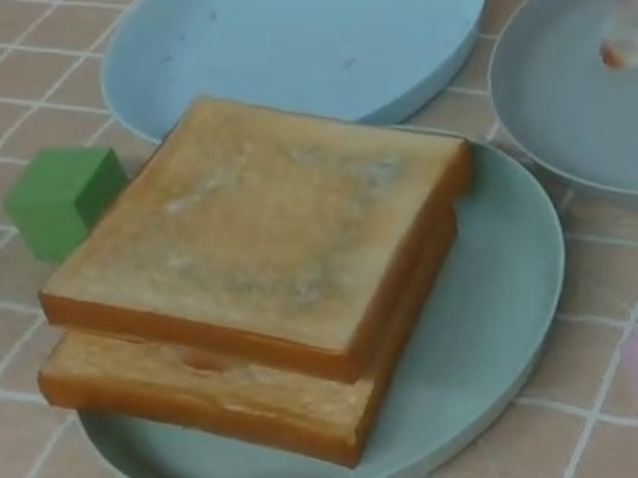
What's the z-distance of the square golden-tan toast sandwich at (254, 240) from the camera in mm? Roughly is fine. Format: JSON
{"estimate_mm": 499}
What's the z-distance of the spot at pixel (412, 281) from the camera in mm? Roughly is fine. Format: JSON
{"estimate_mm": 501}
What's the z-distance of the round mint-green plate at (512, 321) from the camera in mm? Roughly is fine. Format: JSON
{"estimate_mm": 499}
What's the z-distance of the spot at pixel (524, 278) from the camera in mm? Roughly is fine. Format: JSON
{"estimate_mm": 512}
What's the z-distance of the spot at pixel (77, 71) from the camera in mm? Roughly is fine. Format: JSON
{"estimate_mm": 719}
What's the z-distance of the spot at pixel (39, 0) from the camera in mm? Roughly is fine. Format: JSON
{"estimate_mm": 784}
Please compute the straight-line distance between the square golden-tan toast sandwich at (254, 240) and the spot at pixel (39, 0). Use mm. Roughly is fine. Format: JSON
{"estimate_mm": 339}
